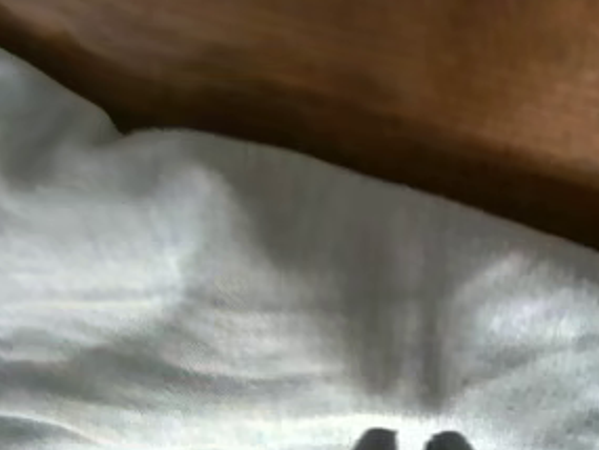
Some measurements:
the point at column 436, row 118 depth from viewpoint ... 10.6 centimeters
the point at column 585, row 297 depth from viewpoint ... 9.3 centimeters
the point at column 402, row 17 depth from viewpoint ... 10.2 centimeters
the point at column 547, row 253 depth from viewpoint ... 9.5 centimeters
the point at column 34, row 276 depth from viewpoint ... 13.8 centimeters
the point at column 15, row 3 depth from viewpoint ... 12.9 centimeters
